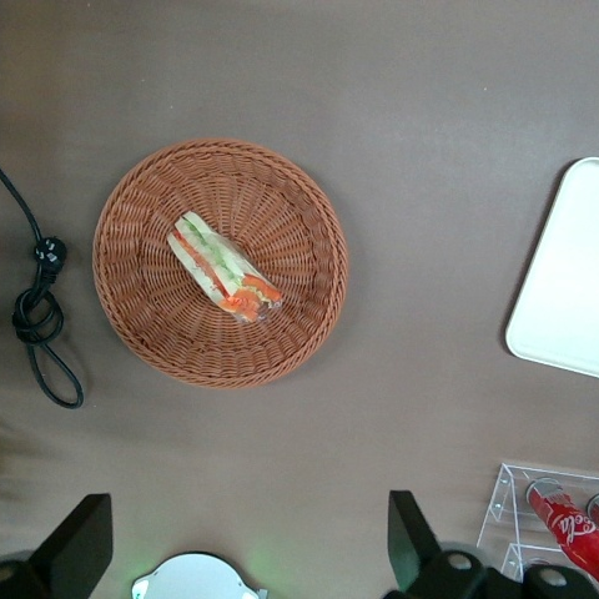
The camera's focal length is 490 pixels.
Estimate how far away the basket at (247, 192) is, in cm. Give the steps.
Physical span: about 29.1 cm
Edges: (94, 263), (347, 263)
Span in the image = 347 - 94 = 253 px
Distance = focal length * physical span / span in the image = 490 * 29.1 / 253 = 56.4 cm
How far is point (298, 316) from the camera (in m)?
0.60
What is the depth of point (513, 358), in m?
0.65
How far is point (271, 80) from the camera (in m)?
0.57
